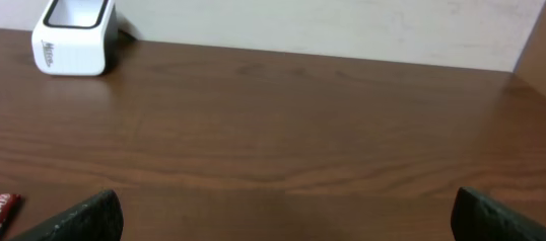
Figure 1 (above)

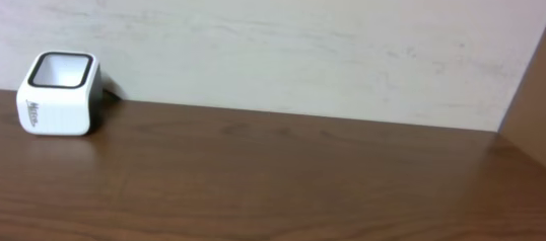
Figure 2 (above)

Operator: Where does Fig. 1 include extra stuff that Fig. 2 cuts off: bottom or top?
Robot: Bottom
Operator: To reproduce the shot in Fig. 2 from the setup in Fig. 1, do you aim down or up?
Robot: Up
